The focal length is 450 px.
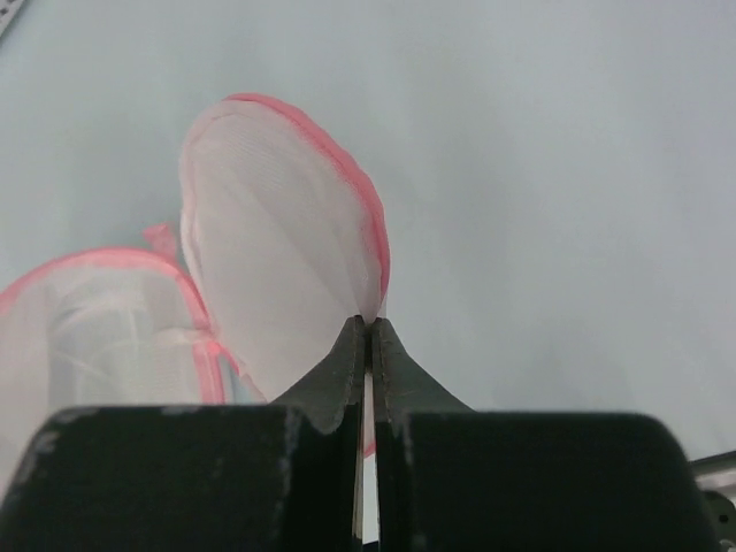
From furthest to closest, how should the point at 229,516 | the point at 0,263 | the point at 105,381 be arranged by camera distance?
the point at 0,263
the point at 105,381
the point at 229,516

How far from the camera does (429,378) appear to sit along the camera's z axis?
0.094 metres

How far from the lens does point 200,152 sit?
191 millimetres

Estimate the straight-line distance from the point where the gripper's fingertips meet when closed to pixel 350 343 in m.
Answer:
0.031

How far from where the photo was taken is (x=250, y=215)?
184 mm

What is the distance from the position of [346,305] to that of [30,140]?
347mm

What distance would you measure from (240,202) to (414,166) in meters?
0.174

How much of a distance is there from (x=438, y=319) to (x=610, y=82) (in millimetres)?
209

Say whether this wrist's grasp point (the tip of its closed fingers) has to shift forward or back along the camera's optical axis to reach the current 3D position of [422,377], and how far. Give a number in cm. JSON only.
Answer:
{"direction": "back", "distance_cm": 5.4}

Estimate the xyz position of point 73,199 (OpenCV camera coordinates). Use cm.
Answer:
(-23.6, -6.3, 35.0)

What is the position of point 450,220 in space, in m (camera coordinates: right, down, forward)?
(0.056, -0.043, 0.327)

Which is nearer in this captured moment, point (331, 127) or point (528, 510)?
point (528, 510)

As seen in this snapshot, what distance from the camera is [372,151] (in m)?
0.331

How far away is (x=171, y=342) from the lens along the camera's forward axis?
1.002 ft

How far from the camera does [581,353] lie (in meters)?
0.322

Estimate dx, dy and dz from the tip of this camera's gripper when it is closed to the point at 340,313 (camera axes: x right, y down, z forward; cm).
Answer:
(-1.1, -0.4, 1.6)

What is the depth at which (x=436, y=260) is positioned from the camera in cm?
32.8

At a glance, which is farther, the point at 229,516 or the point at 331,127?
the point at 331,127

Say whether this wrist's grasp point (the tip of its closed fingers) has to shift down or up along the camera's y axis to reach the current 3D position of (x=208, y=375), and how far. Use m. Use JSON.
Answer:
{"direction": "down", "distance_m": 0.047}

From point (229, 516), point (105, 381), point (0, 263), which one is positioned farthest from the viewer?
point (0, 263)

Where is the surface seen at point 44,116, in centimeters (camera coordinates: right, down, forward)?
(-26.1, -12.9, 35.2)

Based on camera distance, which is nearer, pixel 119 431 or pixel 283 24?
pixel 119 431

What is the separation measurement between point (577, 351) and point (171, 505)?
33.5cm

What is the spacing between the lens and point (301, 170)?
152 mm

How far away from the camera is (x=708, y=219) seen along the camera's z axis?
0.313 meters

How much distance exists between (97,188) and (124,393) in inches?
6.33

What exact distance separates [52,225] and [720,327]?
50.7cm
